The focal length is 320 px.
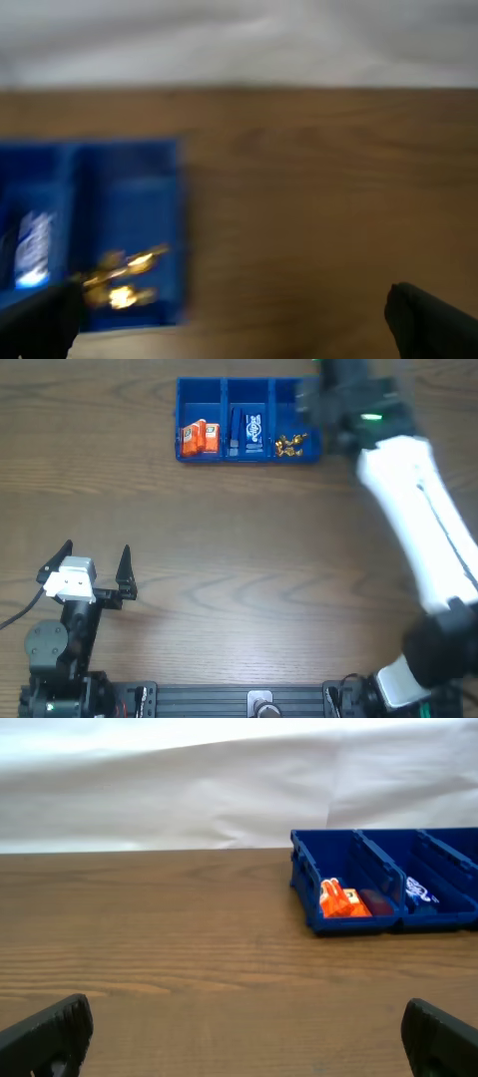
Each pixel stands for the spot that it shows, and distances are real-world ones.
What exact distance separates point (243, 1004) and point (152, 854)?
0.372m

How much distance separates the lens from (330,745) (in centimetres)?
51.3

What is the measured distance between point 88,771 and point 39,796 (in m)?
0.097

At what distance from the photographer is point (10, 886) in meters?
0.487

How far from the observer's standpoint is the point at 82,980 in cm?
33.1

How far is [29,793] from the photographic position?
535 millimetres

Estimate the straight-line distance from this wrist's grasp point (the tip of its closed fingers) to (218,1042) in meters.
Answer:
0.197

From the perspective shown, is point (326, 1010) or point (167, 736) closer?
point (326, 1010)

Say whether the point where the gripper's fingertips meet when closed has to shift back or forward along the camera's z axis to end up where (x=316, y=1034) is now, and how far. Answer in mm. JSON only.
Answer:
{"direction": "forward", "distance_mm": 183}

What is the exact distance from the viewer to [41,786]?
530 millimetres

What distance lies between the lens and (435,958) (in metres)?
0.360

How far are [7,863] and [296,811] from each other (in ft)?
1.677

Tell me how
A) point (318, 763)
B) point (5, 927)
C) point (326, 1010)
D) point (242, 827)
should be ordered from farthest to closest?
1. point (242, 827)
2. point (318, 763)
3. point (5, 927)
4. point (326, 1010)

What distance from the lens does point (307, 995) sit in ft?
1.034

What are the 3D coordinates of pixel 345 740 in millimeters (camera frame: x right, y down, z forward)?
(169, -250, 511)

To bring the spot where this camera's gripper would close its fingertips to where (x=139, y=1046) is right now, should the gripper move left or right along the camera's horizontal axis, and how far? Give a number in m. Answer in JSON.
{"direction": "left", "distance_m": 0.084}

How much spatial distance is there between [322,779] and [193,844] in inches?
9.87

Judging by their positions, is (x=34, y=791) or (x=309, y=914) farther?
(x=34, y=791)

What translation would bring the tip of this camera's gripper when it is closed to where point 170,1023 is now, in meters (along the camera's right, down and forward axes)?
(-0.062, 0.076, 0.192)

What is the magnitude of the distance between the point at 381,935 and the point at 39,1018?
15.27 inches

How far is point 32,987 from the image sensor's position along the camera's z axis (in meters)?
0.322

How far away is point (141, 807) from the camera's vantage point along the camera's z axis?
1.813ft

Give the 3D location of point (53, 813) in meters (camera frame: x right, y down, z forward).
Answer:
(-0.318, -0.144, 0.552)

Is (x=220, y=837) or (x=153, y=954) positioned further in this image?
(x=220, y=837)

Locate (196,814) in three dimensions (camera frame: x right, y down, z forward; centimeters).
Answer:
(-7.3, -14.3, 56.3)

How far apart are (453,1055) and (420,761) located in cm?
59.8

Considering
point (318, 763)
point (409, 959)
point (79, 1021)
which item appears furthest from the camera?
point (318, 763)
